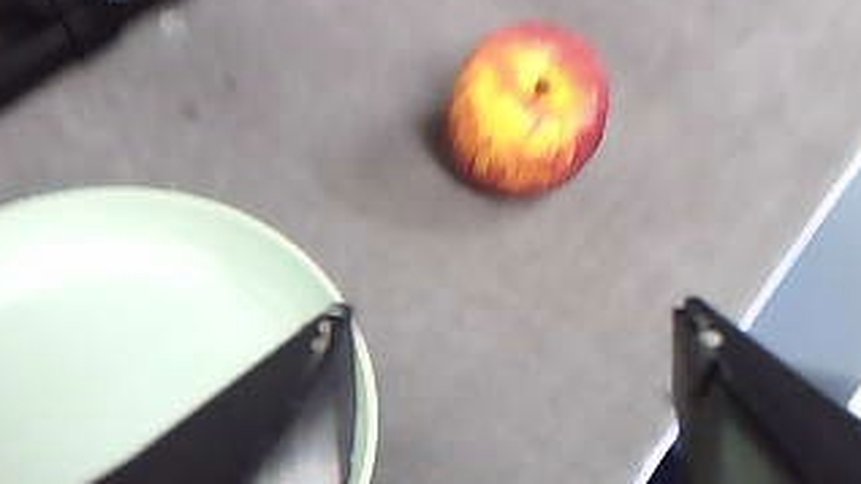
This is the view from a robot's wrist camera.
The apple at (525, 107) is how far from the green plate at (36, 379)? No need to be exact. 218 mm
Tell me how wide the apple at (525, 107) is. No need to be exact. 68 mm
